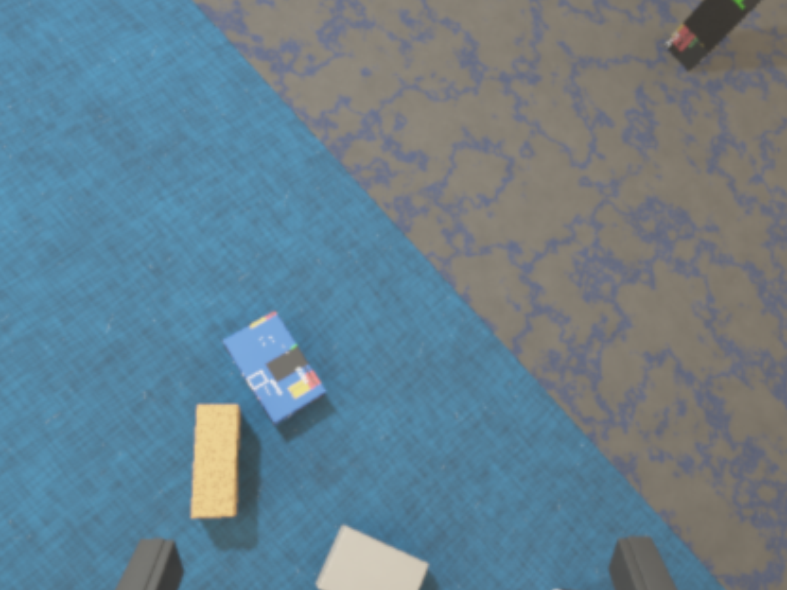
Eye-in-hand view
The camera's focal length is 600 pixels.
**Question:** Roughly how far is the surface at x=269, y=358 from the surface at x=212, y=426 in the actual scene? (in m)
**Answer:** 0.064 metres

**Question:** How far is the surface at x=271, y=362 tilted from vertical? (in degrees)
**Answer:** 90°

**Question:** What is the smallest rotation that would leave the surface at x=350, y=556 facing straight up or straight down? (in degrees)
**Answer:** 0°

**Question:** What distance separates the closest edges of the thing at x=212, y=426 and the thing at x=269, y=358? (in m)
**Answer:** 0.015 metres

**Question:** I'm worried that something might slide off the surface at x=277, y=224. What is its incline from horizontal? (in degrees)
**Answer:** 0°

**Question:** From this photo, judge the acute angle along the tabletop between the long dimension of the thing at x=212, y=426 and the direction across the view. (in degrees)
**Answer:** 89°

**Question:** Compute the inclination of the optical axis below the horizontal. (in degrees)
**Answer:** 69°

